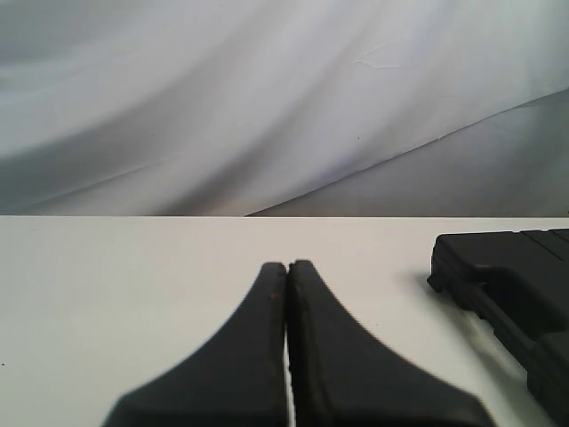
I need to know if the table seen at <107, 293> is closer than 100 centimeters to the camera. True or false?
true

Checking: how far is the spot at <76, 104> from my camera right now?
89.2 centimeters

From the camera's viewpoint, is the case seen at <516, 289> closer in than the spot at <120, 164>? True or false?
true

